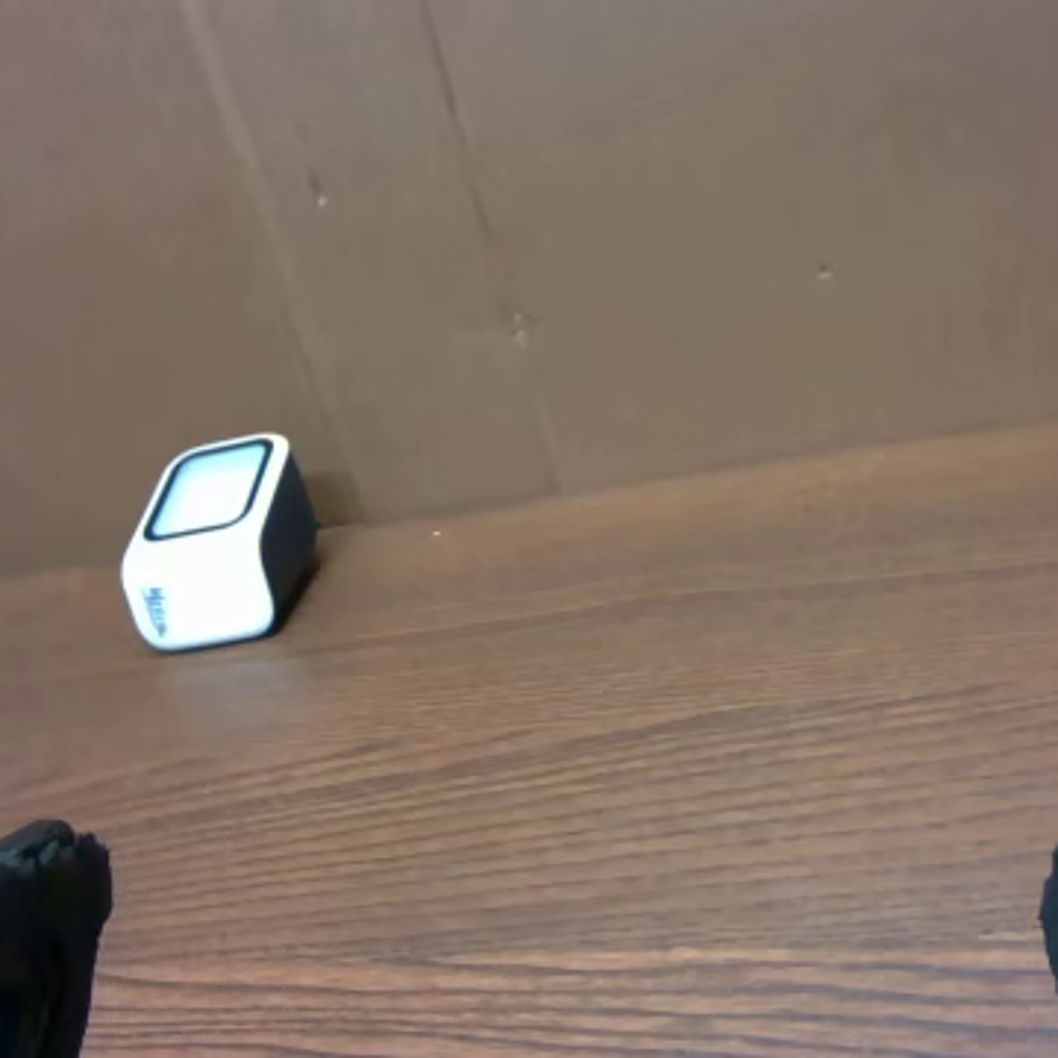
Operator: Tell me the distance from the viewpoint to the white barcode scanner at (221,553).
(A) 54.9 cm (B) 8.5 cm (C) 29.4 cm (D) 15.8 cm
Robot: A
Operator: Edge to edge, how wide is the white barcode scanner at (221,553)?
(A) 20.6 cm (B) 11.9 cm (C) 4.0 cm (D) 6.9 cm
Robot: B
